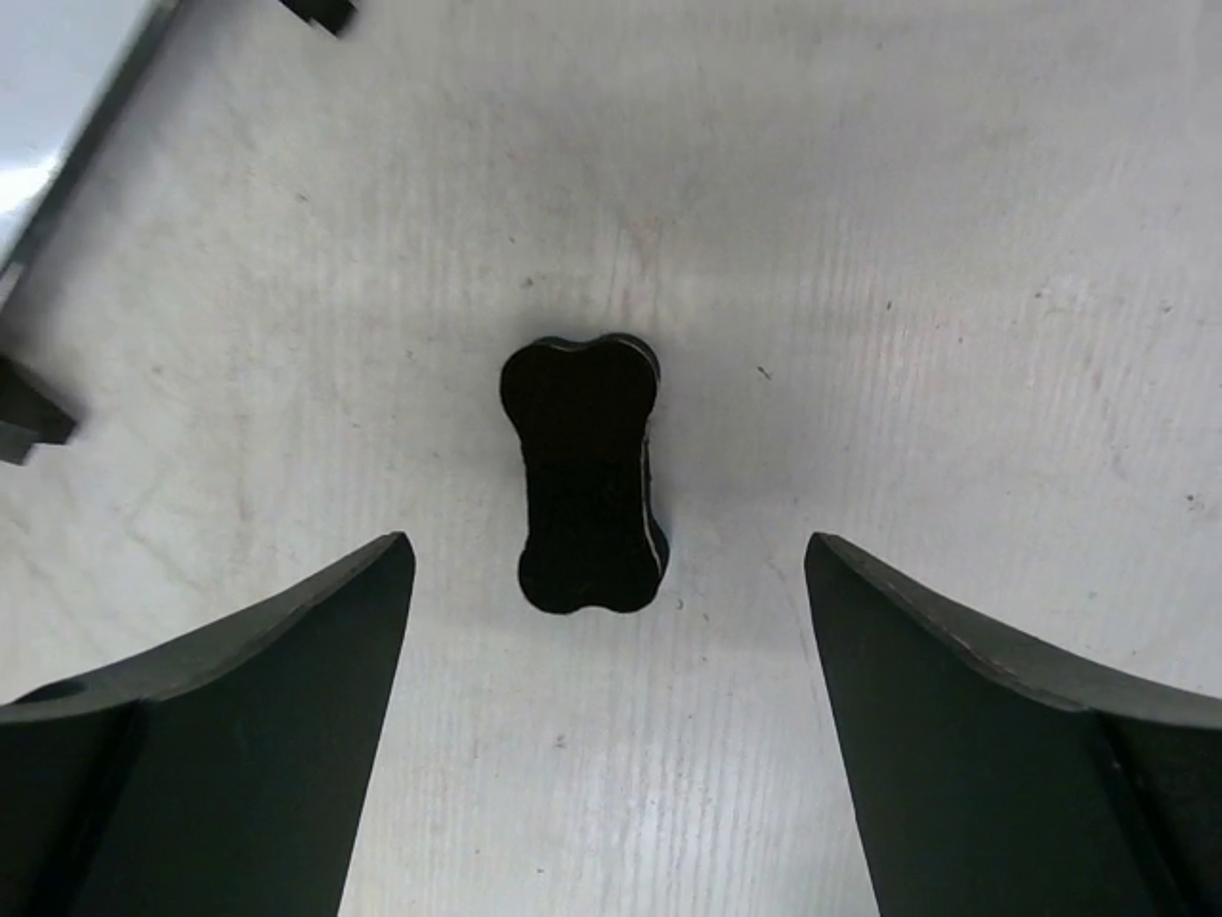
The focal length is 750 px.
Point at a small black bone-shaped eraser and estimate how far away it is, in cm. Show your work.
Position in the image: (583, 478)
Edges: (578, 342), (590, 606)
Span in pixels = sqrt((590 - 578)^2 + (606 - 342)^2) = 264 px
Physical span ≈ 6.8 cm
Distance = focal length * physical span / span in pixels = 750 * 6.8 / 264 = 19.3 cm
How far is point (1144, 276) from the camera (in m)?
0.178
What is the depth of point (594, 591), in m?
0.195
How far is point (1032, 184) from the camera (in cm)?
17.7
